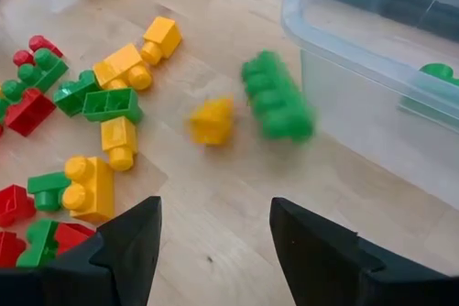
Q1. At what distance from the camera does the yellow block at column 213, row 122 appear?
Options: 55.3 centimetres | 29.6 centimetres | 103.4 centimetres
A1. 29.6 centimetres

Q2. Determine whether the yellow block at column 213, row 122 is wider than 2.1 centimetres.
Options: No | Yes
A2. Yes

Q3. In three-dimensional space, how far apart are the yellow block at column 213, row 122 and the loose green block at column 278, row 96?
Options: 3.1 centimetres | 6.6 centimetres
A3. 6.6 centimetres

